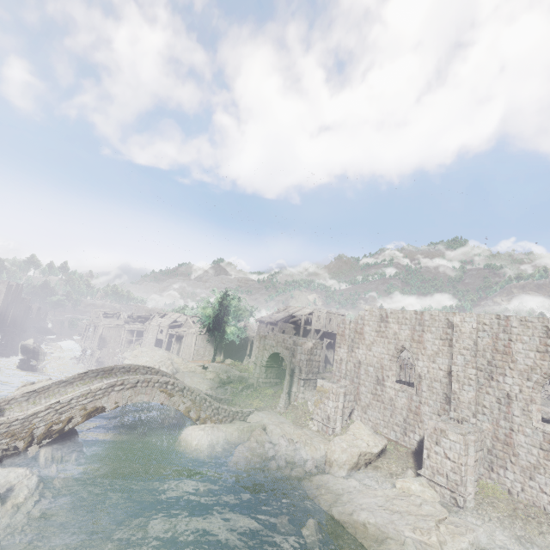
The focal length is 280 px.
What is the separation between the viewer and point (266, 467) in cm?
1780

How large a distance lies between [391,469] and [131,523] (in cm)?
1468

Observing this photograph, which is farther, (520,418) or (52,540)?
(520,418)

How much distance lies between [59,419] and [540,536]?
24.8 metres

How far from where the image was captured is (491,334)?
56.8 ft

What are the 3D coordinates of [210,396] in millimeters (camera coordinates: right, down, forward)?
(-6149, 11525, 26062)

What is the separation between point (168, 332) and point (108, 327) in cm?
2309

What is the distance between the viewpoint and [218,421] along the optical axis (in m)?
22.3

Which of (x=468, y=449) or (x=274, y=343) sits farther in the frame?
(x=274, y=343)

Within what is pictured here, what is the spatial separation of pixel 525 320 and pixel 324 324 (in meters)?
26.0

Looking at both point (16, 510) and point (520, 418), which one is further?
point (520, 418)

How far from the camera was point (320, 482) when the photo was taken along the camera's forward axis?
52.3 ft

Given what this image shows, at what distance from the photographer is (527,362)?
51.8 ft

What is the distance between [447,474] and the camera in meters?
15.0

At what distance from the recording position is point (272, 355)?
3142 cm

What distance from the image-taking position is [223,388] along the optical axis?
31734 mm

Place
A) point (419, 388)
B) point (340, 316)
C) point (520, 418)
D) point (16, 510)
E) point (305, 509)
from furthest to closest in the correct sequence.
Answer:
1. point (340, 316)
2. point (419, 388)
3. point (520, 418)
4. point (305, 509)
5. point (16, 510)

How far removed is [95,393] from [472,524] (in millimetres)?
21002

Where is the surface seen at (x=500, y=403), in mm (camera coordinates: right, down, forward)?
(13304, 7577, 16219)

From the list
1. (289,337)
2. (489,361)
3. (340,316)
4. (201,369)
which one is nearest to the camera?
(489,361)

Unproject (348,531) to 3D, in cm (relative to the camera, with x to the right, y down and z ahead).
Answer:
(346, 1209, 1296)

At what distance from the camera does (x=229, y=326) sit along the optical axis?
52.2 m

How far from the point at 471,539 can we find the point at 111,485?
697 inches
